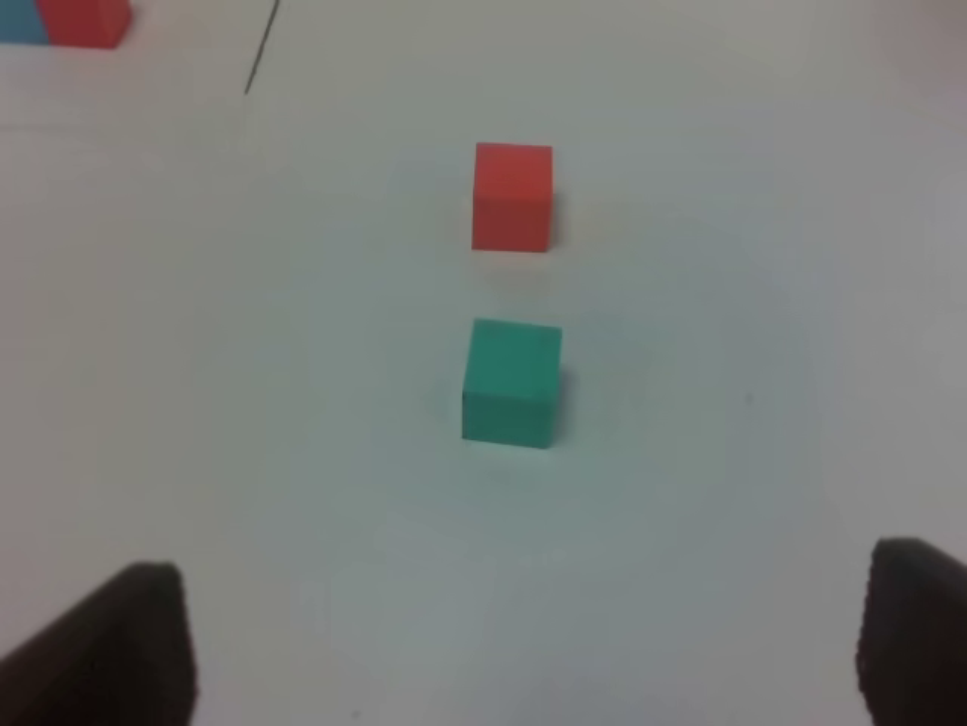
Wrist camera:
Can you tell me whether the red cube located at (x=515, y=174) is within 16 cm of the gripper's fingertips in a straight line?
no

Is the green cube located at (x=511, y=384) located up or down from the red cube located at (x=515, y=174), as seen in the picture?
down

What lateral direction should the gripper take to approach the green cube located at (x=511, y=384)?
right

